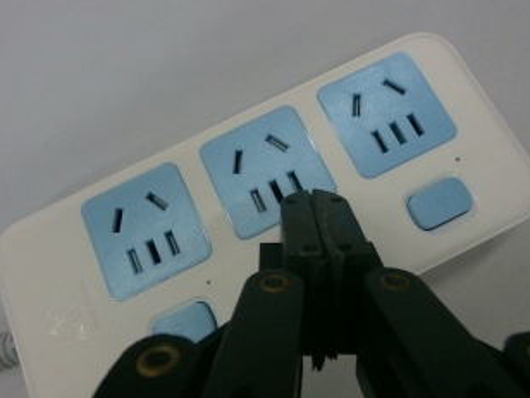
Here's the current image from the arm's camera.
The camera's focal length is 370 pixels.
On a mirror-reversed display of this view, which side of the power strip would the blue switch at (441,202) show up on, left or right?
left

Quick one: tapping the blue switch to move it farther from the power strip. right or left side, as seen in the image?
left

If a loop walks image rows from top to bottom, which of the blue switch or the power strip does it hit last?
the power strip

